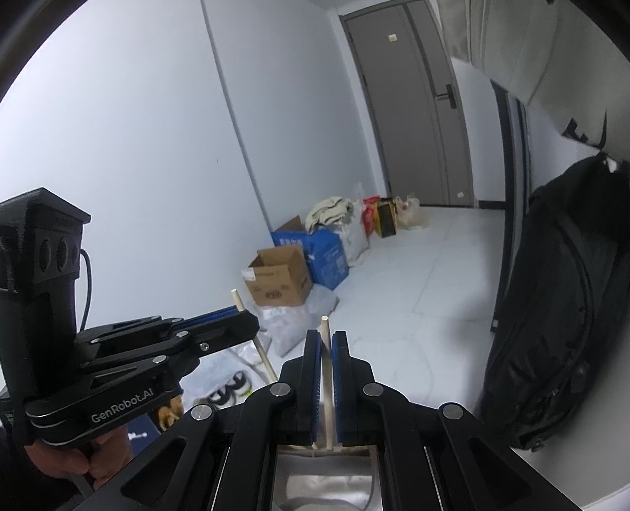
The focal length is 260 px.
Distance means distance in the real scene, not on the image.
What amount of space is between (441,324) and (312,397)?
1.063 m

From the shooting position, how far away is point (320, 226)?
4.756ft

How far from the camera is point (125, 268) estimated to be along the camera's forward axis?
0.789m

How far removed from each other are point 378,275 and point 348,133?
127.3cm

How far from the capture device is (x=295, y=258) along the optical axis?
1.153 m

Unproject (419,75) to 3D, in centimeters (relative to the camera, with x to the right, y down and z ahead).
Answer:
(84.8, -153.2, 162.6)

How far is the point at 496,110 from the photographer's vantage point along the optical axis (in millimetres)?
1390

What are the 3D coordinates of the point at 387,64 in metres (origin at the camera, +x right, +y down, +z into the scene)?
(0.605, -1.690, 1.716)

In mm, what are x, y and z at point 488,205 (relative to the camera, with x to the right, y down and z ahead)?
(1512, -468, 1843)

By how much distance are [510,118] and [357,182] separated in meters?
1.683

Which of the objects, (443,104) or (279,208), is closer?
(279,208)

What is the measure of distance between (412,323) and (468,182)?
156.9 cm

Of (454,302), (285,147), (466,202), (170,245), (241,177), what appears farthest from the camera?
(466,202)

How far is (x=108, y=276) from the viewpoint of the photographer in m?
0.729

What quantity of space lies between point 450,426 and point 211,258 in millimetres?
1170

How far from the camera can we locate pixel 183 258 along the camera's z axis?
0.992 meters

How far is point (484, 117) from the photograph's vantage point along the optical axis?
4.913ft

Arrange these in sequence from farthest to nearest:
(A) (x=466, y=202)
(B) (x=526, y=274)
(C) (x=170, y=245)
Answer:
(A) (x=466, y=202) > (C) (x=170, y=245) > (B) (x=526, y=274)

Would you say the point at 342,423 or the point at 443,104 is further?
the point at 443,104

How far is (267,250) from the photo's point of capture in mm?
1265

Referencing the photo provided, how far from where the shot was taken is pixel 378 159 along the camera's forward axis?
226.5 cm

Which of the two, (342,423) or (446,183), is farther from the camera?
(446,183)

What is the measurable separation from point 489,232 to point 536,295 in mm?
1641
